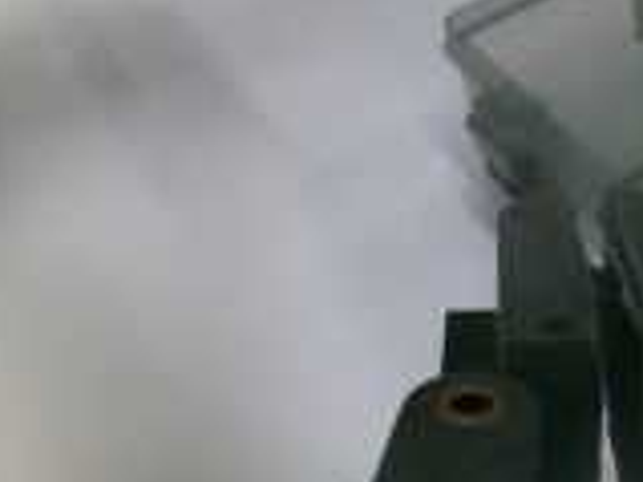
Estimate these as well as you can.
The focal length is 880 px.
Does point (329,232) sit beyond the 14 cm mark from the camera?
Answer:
Yep.
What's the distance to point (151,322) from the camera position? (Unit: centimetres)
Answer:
25.3 cm.
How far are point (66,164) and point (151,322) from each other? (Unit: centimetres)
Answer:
9.2 cm.
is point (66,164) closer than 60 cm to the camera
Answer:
Yep.
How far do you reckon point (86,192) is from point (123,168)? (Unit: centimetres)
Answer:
1.4 cm.
